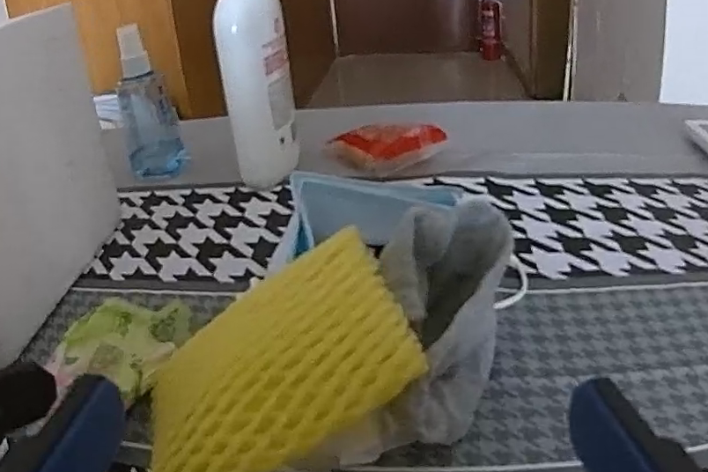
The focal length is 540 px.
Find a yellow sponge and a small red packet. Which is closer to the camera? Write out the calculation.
Yellow sponge: at (317, 347), depth ≈ 16.8 cm
Small red packet: at (380, 148), depth ≈ 38.3 cm
Comparison: 16.8 < 38.3
Answer: yellow sponge
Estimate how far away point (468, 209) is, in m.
0.218
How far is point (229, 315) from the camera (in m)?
0.199
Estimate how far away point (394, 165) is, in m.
0.374
